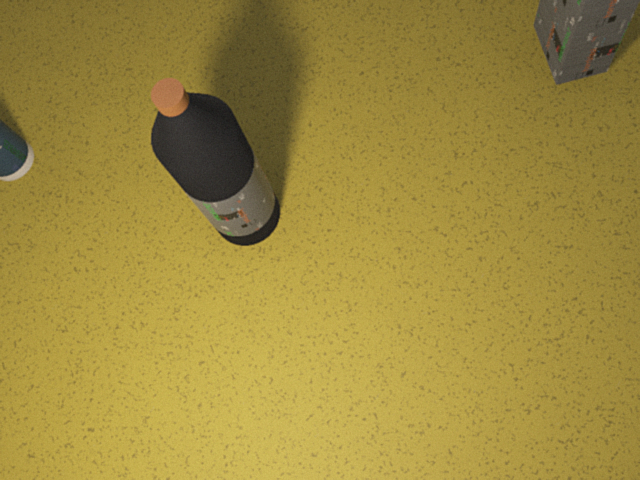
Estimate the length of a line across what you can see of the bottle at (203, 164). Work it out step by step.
Actual span ≈ 8.3 cm
Edge pixels: (174, 179), (247, 142)
Span in the image = √((247 - 174)² + (179 - 142)²) = 82 px
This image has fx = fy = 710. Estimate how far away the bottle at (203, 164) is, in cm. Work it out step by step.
Depth = focal length × actual span / span in the image = 710 × 8.3 / 82 = 71.9 cm
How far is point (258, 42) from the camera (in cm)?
100.5
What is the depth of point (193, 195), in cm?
75.8
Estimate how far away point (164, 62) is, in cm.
101.5
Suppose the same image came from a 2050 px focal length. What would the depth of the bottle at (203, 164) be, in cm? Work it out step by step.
Depth = focal length × actual span / span in the image = 2050 × 8.3 / 82 = 207.5 cm
